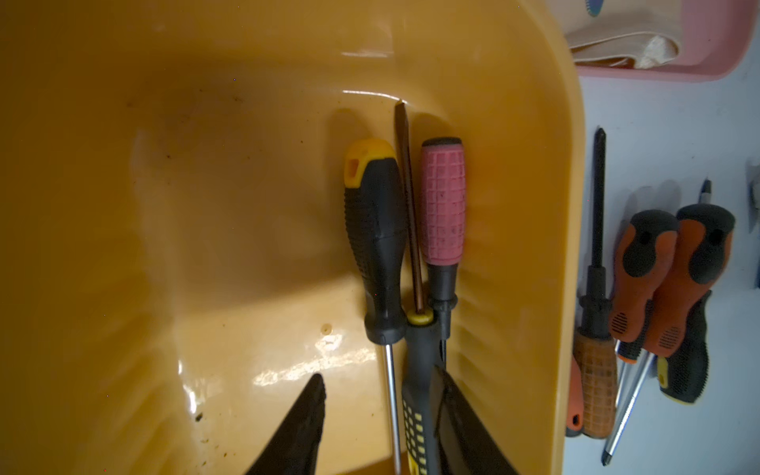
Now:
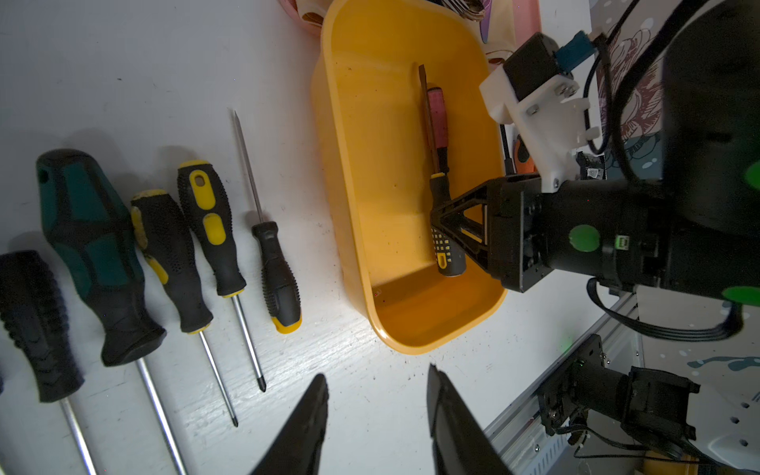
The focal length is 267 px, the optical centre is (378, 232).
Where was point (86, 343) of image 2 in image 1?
out of view
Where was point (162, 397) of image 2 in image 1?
out of view
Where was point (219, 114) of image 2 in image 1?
out of view
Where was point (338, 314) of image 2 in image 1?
out of view
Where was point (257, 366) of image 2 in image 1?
out of view
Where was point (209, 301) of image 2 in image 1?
out of view
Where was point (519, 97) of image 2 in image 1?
moved
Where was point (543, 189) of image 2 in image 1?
moved
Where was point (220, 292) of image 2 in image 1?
out of view
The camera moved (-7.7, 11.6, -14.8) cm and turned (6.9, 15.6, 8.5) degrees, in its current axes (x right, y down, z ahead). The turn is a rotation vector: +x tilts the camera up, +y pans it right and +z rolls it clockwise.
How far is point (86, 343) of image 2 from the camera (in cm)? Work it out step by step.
In image 1: out of view, so can't triangulate
Estimated depth ~ 15.1 cm
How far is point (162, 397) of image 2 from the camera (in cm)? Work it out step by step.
In image 1: out of view, so can't triangulate
Estimated depth ~ 16.8 cm
